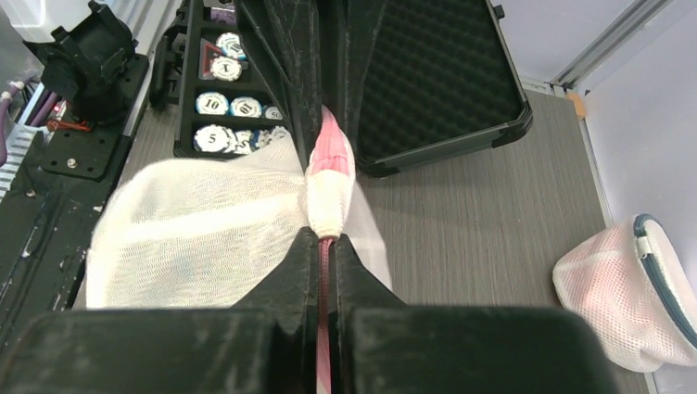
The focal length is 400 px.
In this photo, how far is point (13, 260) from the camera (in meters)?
0.402

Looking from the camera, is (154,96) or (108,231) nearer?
(108,231)

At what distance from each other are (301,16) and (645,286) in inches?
20.00

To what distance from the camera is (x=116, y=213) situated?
0.179 m

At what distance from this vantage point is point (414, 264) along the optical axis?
52.6 cm

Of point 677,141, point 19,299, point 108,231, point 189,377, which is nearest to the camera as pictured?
point 189,377

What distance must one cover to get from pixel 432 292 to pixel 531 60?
535 mm

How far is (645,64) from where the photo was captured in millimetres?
654

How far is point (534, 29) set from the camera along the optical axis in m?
0.723

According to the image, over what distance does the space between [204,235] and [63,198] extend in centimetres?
37.5

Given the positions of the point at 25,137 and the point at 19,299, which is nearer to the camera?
the point at 19,299

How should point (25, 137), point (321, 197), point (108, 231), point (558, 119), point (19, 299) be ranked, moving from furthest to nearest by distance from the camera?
1. point (558, 119)
2. point (25, 137)
3. point (19, 299)
4. point (108, 231)
5. point (321, 197)

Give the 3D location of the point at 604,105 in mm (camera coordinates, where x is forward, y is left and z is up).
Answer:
(721, -454, 163)

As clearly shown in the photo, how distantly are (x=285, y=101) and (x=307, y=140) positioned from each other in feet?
0.104

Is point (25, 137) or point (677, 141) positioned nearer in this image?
point (25, 137)

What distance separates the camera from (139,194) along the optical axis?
181mm

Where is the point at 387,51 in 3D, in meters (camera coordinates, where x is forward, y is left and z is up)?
(0.567, -0.055, 0.206)

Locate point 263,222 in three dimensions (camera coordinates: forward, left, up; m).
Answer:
(0.172, 0.037, -0.011)

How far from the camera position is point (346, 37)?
147 millimetres

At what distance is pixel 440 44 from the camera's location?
534mm

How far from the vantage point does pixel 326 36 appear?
0.519 feet

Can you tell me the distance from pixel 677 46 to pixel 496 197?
34.8cm

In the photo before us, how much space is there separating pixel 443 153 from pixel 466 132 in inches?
1.42
